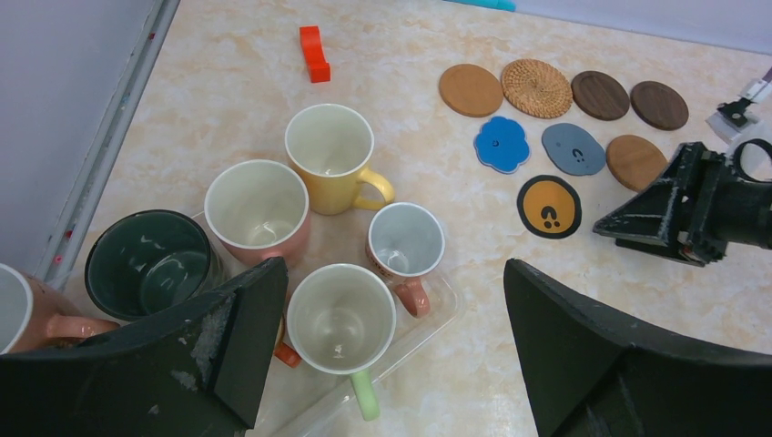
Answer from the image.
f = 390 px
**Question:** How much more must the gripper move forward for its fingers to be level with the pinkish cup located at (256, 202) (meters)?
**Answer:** 0.176 meters

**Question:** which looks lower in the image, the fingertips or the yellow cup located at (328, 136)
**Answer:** the fingertips

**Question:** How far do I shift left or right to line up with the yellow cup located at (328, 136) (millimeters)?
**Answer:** 66 millimeters to the left

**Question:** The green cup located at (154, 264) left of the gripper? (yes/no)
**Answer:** yes

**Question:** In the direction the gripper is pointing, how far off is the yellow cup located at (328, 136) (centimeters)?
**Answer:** 24.4 centimeters

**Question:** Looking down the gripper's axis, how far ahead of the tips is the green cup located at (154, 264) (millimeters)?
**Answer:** 123 millimeters

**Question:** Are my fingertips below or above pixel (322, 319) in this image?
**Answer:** above

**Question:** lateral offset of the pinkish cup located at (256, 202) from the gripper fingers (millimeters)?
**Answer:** 132 millimeters to the left

